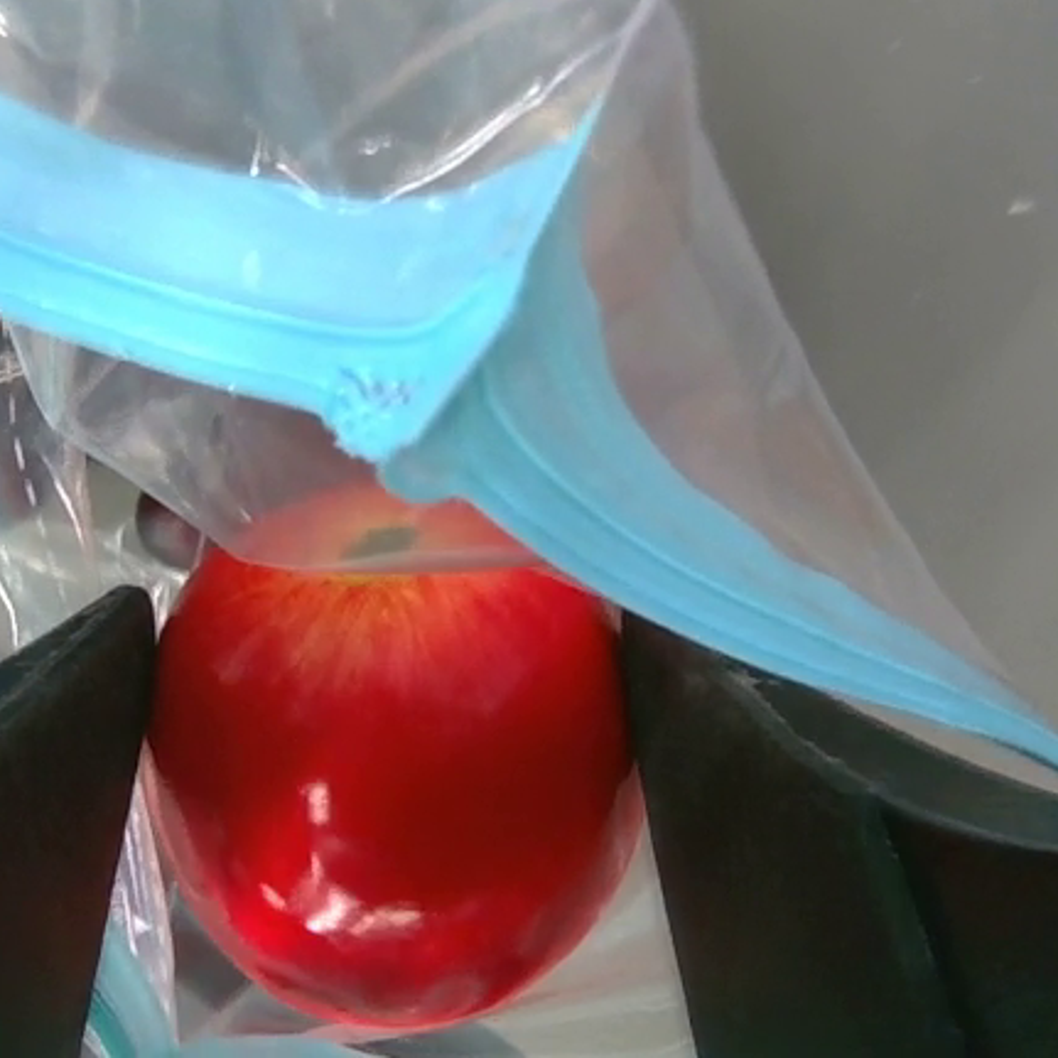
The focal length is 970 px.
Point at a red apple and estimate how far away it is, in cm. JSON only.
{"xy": [401, 811], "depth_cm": 11.8}
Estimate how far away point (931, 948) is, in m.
0.06
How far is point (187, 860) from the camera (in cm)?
12.8
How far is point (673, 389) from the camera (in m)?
0.18
